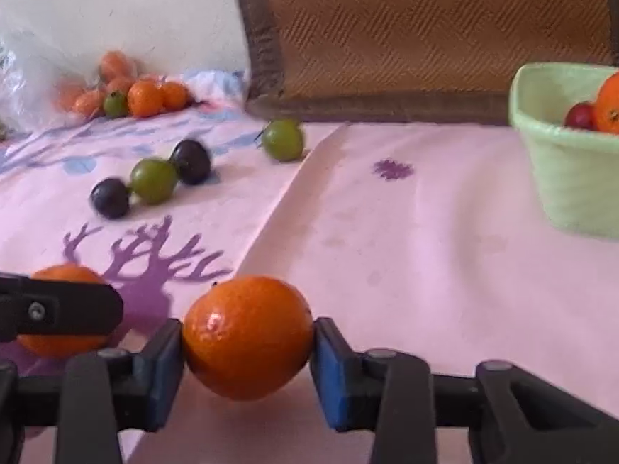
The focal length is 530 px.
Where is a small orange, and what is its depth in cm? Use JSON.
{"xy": [247, 334], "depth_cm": 12.0}
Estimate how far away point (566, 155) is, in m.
0.20
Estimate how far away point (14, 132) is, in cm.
52.6
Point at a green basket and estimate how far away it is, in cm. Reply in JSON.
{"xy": [612, 187], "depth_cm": 19.0}
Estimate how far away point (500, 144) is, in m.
0.33
